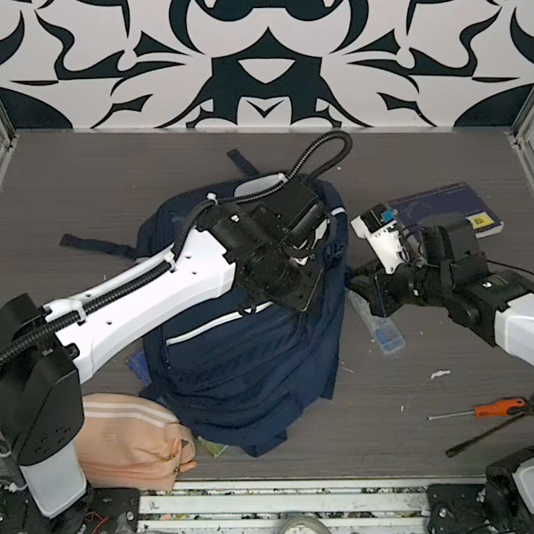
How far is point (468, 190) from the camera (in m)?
1.129
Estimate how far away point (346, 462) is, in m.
0.808
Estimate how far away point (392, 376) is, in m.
0.884
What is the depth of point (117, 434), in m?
0.814
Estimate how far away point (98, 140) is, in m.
1.267
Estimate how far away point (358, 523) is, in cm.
75.2
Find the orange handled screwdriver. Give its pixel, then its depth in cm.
(487, 410), 83.9 cm
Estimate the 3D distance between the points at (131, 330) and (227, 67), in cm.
76.2
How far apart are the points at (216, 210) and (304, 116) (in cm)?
72.3
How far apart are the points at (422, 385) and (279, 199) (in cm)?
45.8
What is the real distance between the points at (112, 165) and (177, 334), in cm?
49.5
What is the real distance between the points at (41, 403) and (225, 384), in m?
0.380
